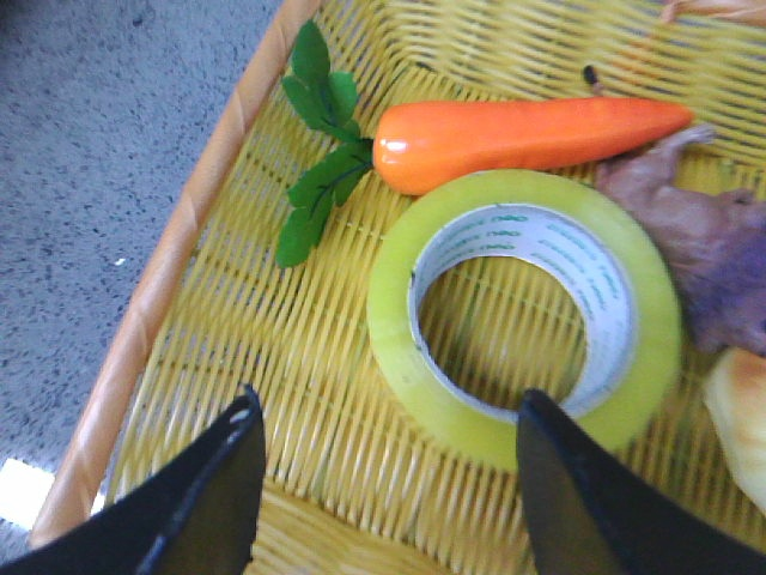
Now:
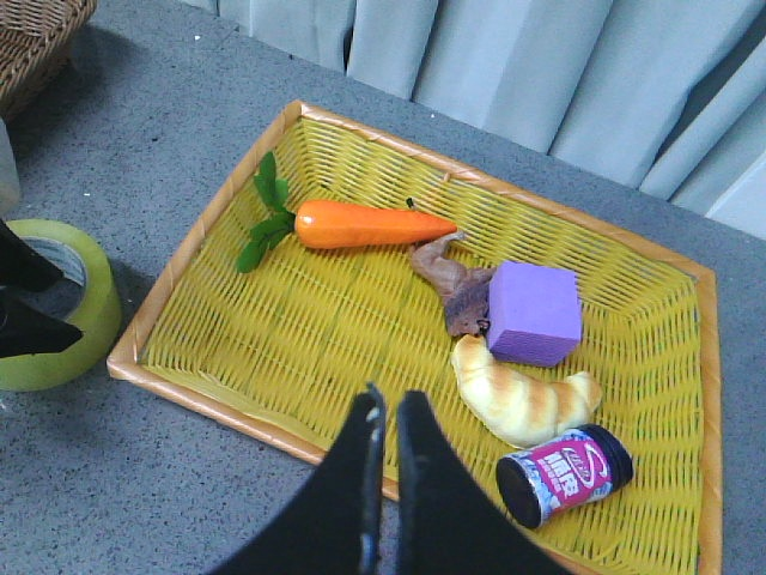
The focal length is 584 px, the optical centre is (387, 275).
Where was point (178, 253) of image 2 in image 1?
[152, 269]
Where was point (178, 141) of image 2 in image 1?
[175, 19]
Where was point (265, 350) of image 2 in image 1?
[347, 405]
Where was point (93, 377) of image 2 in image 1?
hidden
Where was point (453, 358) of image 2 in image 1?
[709, 397]
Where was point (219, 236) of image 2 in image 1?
[232, 213]
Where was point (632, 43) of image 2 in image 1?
out of view
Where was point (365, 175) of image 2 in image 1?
[496, 33]
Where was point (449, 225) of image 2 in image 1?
[677, 114]
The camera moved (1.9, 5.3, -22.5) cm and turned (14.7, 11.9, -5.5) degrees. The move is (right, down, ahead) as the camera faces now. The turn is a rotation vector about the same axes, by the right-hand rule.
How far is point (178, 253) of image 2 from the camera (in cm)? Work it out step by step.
Same point in image 1: (152, 269)
Lens distortion: small
Corrected for the turn = (152, 269) rotated by (-14.7, -11.9, 5.5) degrees = (-20, 398)
Shift in x = -20 - 178 = -198 px
Pixels from centre = -20 - 387 = -407 px
Depth = (focal length * move right - pixels from centre * move ahead) / shift = (584 * 1.9 - (-407) * (-22.5)) / (-198) = (1109.6 - 9157.5) / (-198) = -8047.9 / (-198) = 40.6 cm
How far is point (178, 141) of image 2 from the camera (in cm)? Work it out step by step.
Same point in image 1: (175, 19)
Lens distortion: small
Corrected for the turn = (175, 19) rotated by (-14.7, -11.9, 5.5) degrees = (69, 143)
Shift in x = 69 - 178 = -109 px
Pixels from centre = 69 - 387 = -318 px
Depth = (focal length * move right - pixels from centre * move ahead) / shift = (584 * 1.9 - (-318) * (-22.5)) / (-109) = (1109.6 - 7155) / (-109) = -6045.4 / (-109) = 55.5 cm
